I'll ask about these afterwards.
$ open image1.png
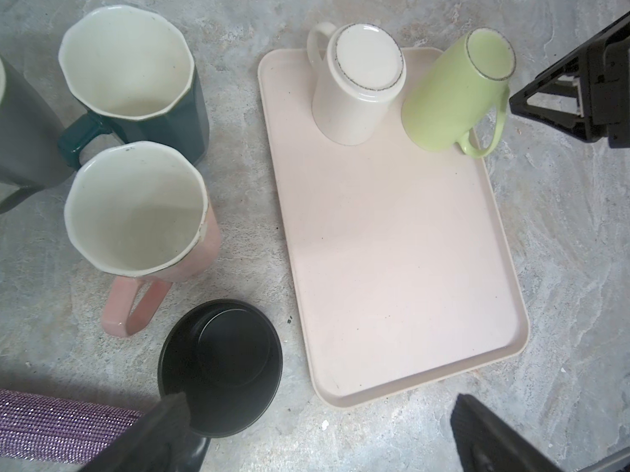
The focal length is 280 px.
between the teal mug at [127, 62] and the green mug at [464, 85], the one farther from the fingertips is the green mug.
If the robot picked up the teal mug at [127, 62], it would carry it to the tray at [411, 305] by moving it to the right in the frame.
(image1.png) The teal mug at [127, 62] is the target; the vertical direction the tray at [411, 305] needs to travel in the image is up.
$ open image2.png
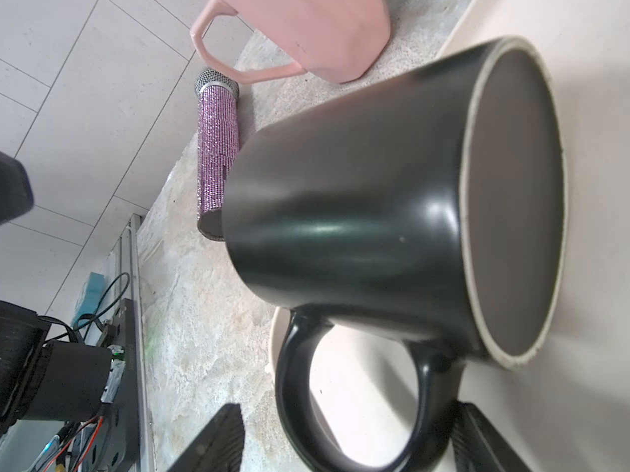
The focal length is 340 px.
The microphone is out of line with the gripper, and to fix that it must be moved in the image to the right.
